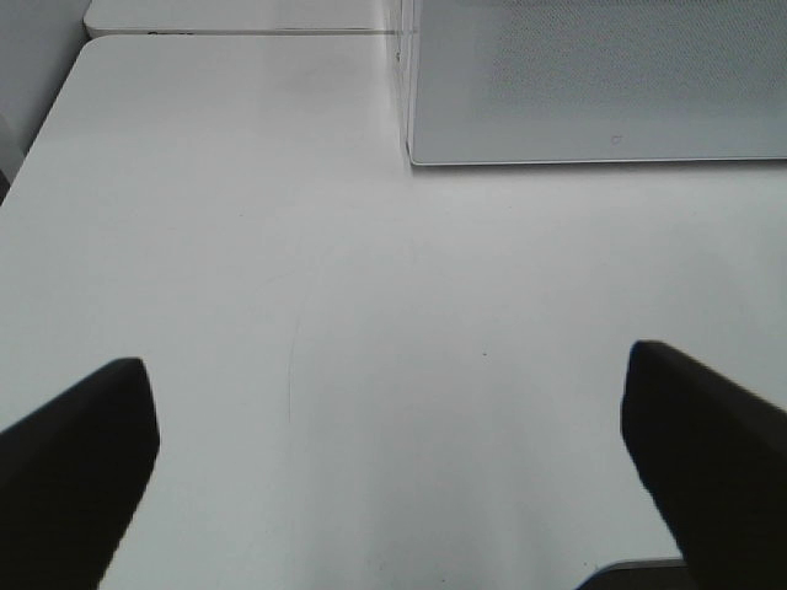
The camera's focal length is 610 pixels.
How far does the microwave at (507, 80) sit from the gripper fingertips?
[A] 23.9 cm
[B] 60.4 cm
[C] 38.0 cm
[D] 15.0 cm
C
